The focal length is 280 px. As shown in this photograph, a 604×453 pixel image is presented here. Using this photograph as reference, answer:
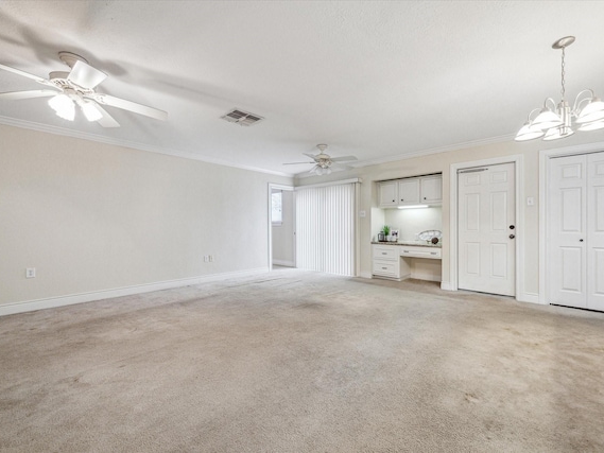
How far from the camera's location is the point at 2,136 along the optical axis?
3.79 meters

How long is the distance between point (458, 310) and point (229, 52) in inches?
152

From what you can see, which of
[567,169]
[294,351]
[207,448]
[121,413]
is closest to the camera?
[207,448]

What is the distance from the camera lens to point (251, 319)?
11.2ft

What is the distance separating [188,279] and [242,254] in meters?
1.31

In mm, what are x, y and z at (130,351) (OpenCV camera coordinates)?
(-1541, 1129, 2619)

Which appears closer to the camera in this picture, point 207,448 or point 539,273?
point 207,448

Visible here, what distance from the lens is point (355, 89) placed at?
2.87 metres

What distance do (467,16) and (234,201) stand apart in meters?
5.21

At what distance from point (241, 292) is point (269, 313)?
4.39ft

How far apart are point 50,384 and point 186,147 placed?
4001 millimetres

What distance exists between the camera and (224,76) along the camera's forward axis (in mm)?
2694

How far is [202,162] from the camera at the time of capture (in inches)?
226

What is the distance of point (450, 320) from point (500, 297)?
164cm

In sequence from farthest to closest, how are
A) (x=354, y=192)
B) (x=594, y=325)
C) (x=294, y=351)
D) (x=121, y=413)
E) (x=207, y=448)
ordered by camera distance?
(x=354, y=192) → (x=594, y=325) → (x=294, y=351) → (x=121, y=413) → (x=207, y=448)

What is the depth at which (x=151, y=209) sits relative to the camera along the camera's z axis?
5.06m

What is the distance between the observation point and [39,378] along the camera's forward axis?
2.20 meters

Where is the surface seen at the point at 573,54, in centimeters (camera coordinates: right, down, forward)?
(222, -141, 219)

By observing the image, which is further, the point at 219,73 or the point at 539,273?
the point at 539,273

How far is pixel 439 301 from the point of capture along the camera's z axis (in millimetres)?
3998

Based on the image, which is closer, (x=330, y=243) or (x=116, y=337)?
(x=116, y=337)

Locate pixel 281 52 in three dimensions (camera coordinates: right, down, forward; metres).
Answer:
(-0.16, -1.41, 2.30)

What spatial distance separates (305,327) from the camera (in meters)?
3.11
